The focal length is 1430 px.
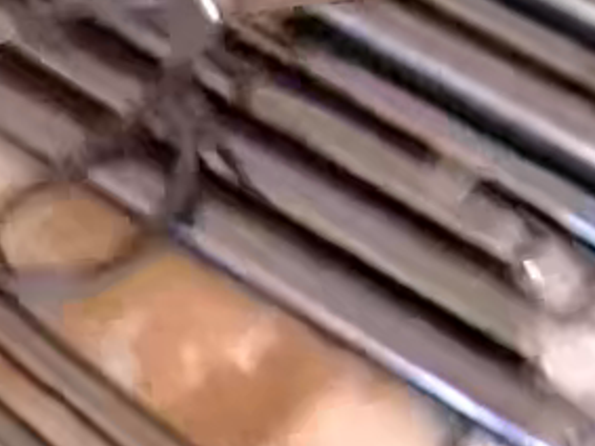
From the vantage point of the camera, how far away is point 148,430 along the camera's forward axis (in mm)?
484

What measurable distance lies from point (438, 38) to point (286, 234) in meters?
0.091

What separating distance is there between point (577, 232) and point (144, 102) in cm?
15.8

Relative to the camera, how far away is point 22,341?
498 millimetres

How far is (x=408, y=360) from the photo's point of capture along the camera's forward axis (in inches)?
19.09

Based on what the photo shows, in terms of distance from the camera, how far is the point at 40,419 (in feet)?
1.601

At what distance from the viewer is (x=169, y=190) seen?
0.505 meters

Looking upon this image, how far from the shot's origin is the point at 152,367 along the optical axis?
0.493 m

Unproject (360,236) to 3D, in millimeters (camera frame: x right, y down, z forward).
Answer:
(22, 5, 501)

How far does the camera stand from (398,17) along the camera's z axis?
522 millimetres

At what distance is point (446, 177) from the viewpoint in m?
0.499

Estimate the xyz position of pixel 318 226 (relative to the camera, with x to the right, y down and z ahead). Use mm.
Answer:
(8, 1, 503)

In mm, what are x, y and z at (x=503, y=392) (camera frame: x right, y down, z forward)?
(68, 56, 472)

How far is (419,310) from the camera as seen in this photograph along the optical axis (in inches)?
19.32

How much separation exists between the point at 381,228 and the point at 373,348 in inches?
1.66

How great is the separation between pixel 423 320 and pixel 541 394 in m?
0.048

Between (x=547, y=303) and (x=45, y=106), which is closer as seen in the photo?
(x=547, y=303)

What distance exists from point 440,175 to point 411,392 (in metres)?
0.076

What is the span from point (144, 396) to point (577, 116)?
0.584 ft
